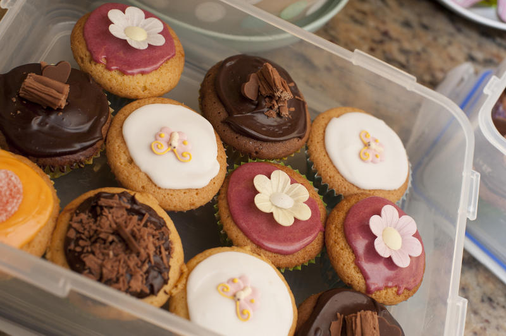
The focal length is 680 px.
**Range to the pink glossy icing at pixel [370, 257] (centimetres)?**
36.7

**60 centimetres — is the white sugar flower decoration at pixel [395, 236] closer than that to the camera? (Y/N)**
Y

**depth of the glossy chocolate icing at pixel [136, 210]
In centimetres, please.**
33.5

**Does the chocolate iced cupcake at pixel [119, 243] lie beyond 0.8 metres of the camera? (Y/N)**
N

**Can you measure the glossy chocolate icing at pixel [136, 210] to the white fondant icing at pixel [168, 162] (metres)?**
0.036

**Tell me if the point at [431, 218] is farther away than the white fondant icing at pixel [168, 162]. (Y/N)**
Y

